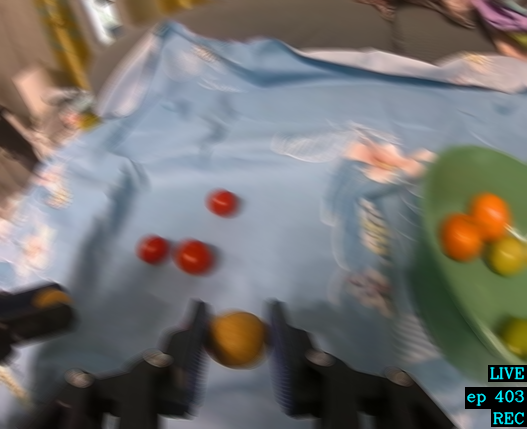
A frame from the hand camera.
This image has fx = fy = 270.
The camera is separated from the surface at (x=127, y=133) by 17.8 inches.
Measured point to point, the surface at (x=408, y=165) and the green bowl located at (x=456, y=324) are 6.7 inches apart.
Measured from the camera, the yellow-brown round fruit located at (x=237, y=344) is 3.8 inches away.
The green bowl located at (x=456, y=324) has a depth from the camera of 4.4 inches.
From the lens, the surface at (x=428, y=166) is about 6.6 inches away.
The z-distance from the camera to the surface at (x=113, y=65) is 20.7 inches.
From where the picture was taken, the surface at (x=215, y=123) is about 14.7 inches away.
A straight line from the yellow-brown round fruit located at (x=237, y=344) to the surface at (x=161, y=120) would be 18.4 inches long.
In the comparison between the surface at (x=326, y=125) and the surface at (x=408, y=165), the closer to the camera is the surface at (x=408, y=165).
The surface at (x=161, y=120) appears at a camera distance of 18.0 inches.
